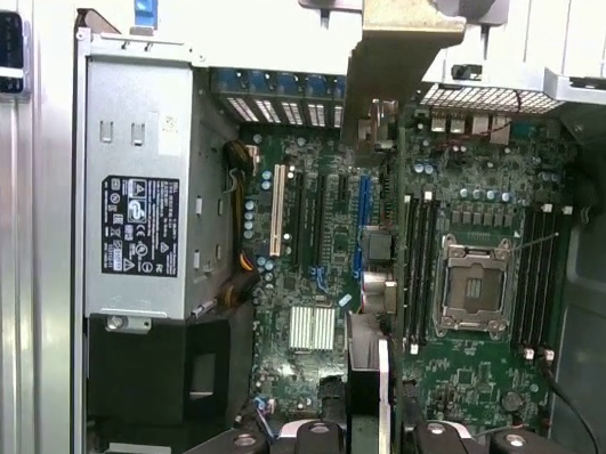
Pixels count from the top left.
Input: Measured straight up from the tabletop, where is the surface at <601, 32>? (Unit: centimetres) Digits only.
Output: 0.0
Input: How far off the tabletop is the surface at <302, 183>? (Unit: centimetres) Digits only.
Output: 1.7
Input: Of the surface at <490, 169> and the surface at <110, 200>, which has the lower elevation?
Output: surface at <490, 169>
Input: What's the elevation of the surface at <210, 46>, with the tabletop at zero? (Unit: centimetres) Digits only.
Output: 16.3
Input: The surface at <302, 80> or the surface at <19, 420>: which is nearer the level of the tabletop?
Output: surface at <19, 420>
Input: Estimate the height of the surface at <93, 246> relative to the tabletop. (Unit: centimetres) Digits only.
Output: 15.9
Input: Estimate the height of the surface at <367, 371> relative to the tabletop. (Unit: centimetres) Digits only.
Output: 33.0
